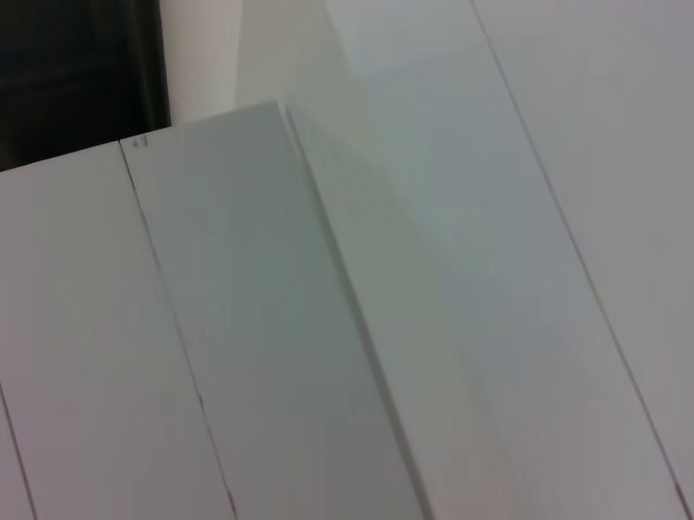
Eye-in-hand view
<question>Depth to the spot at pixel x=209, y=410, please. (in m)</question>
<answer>1.33 m</answer>
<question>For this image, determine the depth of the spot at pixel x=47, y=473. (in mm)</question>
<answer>1294 mm</answer>
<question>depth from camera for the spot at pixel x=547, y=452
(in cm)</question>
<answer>76 cm</answer>
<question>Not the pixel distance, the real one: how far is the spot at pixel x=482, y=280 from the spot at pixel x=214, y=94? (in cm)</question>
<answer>137 cm</answer>
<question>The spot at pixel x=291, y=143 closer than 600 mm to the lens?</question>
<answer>No</answer>
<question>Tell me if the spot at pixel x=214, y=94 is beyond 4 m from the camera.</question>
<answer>No</answer>
